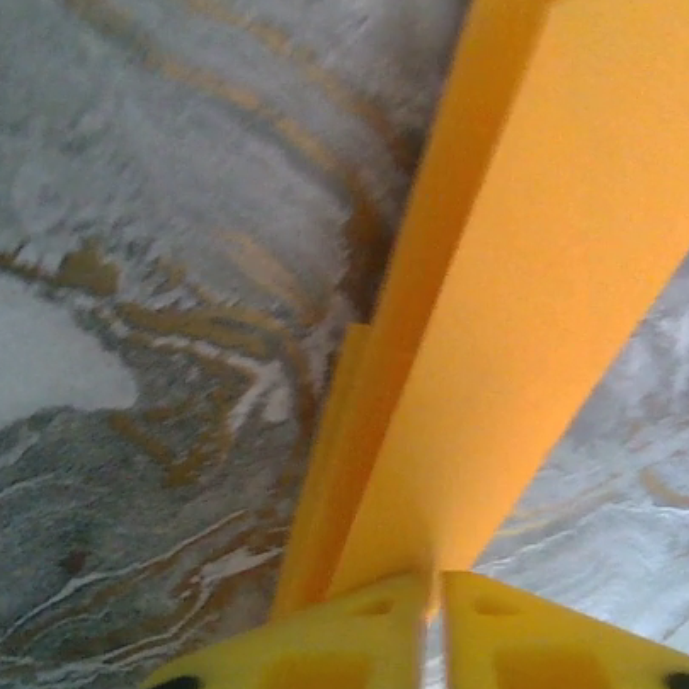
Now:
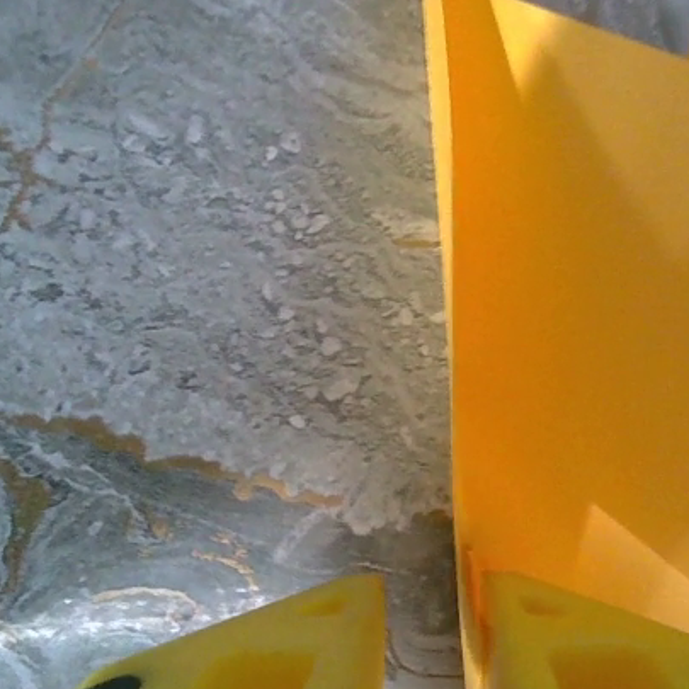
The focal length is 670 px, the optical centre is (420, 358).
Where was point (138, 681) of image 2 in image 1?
on the gripper
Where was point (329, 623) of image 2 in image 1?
on the gripper
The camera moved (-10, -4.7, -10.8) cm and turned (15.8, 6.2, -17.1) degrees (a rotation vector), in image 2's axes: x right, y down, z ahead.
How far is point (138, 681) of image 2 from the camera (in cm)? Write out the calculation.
Match in image 1: it moves with the camera, so can't triangulate
Depth by eye ~ 6.3 cm
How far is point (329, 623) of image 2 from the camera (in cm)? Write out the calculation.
Match in image 1: it moves with the camera, so can't triangulate
Depth by eye ~ 7.4 cm
